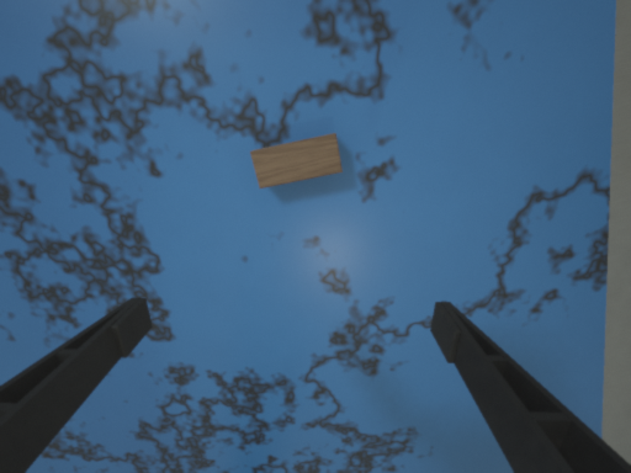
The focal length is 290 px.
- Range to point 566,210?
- 23.6 cm.
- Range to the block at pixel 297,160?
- 20.0 cm.
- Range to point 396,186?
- 22.9 cm.
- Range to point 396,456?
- 33.4 cm.
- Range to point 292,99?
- 20.8 cm.
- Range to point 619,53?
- 100.9 cm.
